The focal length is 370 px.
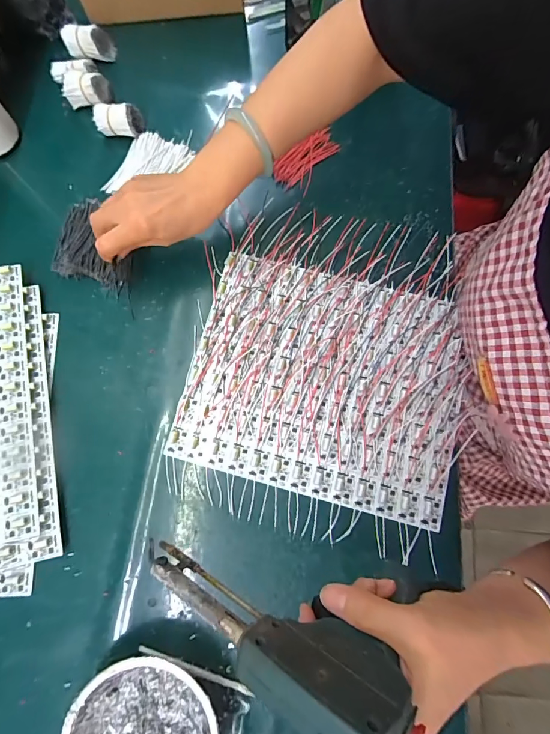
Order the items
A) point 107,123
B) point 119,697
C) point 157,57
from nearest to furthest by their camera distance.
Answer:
point 119,697
point 107,123
point 157,57

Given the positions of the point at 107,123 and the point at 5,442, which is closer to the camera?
the point at 5,442

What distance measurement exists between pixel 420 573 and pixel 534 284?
0.915 ft

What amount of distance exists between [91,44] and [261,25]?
22.3 centimetres

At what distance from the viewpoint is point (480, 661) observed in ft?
0.715

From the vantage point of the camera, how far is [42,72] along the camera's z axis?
19.06 inches

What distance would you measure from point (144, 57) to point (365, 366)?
1.718 feet

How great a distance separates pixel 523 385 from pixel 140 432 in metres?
0.357

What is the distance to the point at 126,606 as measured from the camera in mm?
356

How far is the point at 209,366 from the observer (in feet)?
1.329

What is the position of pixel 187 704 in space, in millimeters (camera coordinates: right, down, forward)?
(-81, 311, 337)

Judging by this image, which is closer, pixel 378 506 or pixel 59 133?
pixel 378 506

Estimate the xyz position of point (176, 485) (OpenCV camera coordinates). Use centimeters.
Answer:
(-10.3, 12.4, 38.3)

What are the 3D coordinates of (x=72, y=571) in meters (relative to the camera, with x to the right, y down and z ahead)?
(-0.200, 0.203, 0.363)

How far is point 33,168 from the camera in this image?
0.469m

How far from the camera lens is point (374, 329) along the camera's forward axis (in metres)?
0.404

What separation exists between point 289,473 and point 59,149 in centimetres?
49.9

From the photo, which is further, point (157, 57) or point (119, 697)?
point (157, 57)

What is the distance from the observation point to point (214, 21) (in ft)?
1.666

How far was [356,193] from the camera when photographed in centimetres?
45.0

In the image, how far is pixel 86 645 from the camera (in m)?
0.354

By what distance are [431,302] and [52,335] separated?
42.9 cm

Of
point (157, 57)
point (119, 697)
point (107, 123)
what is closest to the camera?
point (119, 697)
